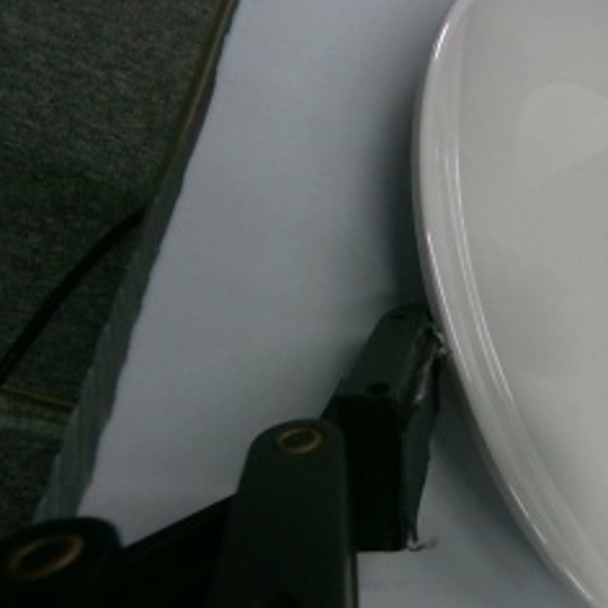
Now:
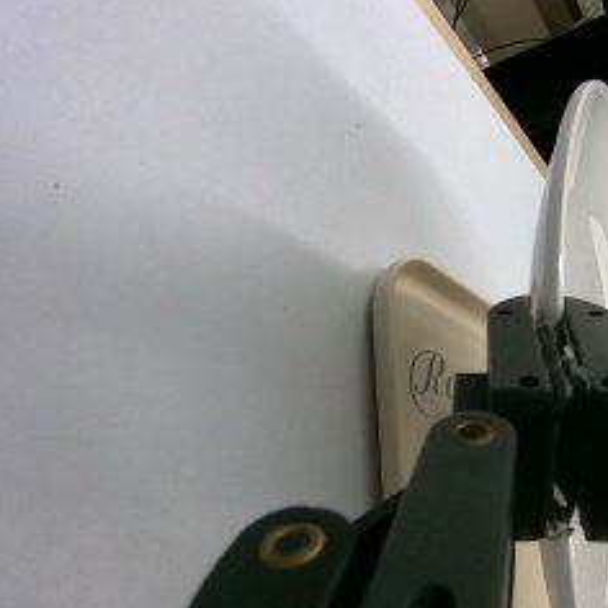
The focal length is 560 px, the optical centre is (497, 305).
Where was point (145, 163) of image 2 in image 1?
out of view
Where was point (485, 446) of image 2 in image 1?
on the gripper
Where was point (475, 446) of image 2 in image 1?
on the gripper
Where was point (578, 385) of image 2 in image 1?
on the gripper
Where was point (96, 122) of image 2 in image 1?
out of view
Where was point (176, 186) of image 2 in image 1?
out of view
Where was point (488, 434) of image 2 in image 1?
on the gripper
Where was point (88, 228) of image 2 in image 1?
out of view
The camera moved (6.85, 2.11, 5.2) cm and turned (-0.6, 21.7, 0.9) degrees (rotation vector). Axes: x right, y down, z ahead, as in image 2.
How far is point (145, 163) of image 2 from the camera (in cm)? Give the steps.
Match in image 1: out of view, so can't triangulate
Depth ≈ 14.5 cm
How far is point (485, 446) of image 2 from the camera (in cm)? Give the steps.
Match in image 1: it moves with the camera, so can't triangulate
Depth ≈ 7.0 cm
